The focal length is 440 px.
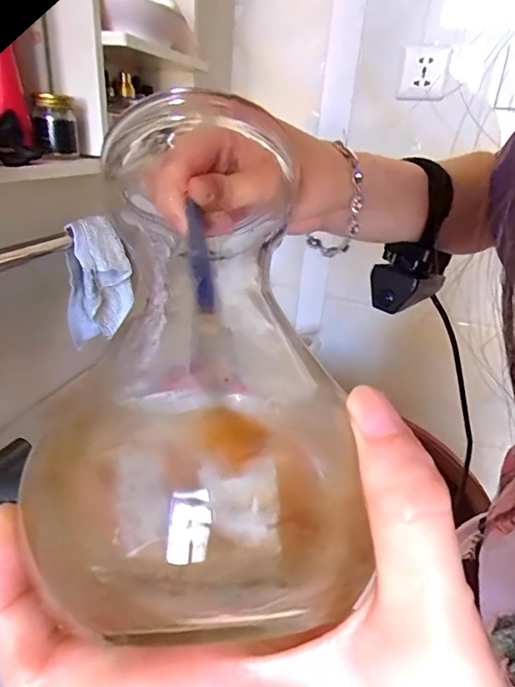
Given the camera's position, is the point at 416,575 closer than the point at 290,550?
Yes

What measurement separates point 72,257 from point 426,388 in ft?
2.846

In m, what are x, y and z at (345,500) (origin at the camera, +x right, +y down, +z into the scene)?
(0.026, 0.047, 0.131)

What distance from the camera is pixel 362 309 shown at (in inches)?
38.71

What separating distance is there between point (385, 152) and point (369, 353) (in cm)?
43.7

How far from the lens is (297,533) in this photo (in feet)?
0.413

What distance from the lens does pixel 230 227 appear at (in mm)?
187

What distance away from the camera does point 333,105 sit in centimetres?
84.6

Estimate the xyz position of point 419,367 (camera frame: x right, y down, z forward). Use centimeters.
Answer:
(38.8, 5.7, 104.6)

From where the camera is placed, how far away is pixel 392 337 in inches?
40.42

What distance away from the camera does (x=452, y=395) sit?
1.046 meters

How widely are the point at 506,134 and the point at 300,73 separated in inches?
17.35

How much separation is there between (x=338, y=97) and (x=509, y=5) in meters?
0.305

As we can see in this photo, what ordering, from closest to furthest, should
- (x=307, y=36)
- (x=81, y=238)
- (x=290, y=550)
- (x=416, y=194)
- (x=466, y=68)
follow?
(x=290, y=550)
(x=416, y=194)
(x=81, y=238)
(x=466, y=68)
(x=307, y=36)

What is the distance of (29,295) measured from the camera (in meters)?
0.476

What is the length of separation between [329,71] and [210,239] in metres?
0.798

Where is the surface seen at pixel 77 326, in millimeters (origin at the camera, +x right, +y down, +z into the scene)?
(-216, -21, 526)

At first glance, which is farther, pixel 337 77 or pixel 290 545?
pixel 337 77

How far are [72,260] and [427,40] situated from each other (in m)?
0.737

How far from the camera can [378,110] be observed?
0.825 metres

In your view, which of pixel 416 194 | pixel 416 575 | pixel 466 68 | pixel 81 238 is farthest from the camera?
pixel 466 68

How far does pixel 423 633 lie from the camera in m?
0.080
